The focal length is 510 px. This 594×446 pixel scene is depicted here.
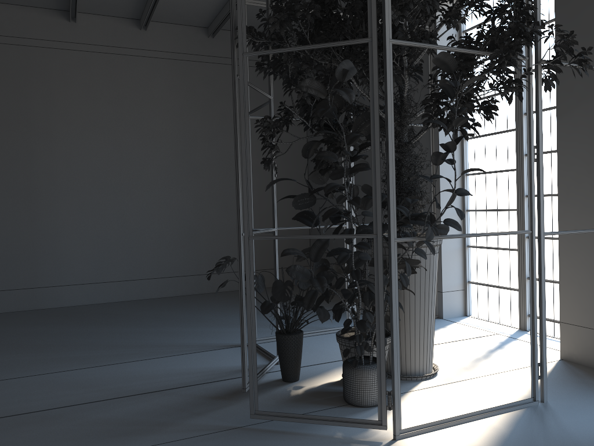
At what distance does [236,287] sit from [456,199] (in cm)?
410

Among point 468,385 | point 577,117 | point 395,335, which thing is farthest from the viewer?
point 577,117

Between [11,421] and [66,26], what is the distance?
6088 millimetres

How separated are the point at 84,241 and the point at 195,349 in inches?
141

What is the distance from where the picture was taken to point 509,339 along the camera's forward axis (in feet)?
16.5

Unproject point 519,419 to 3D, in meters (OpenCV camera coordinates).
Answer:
(1.36, 1.20, 3.15)

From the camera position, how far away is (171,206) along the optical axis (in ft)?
26.8

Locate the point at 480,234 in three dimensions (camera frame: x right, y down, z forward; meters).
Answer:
(1.13, 0.07, 3.16)

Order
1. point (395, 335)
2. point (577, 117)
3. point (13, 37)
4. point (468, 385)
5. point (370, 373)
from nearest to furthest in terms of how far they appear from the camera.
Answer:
point (395, 335) < point (370, 373) < point (468, 385) < point (577, 117) < point (13, 37)

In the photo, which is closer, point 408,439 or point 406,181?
point 408,439

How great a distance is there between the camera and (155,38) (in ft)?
26.4

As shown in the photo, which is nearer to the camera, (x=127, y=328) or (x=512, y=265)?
(x=512, y=265)

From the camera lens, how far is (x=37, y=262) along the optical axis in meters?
7.40

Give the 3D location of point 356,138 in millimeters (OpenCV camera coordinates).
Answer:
(342, -485, 2955)

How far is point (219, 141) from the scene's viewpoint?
27.9ft

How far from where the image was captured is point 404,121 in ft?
12.8

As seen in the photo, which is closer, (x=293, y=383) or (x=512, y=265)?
(x=293, y=383)

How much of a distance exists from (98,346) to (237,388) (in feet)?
6.84

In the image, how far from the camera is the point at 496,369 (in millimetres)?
4110

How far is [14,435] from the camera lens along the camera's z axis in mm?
3132

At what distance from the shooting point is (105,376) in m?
4.25

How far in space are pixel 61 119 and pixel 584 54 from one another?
267 inches

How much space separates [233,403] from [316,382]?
2.31 ft
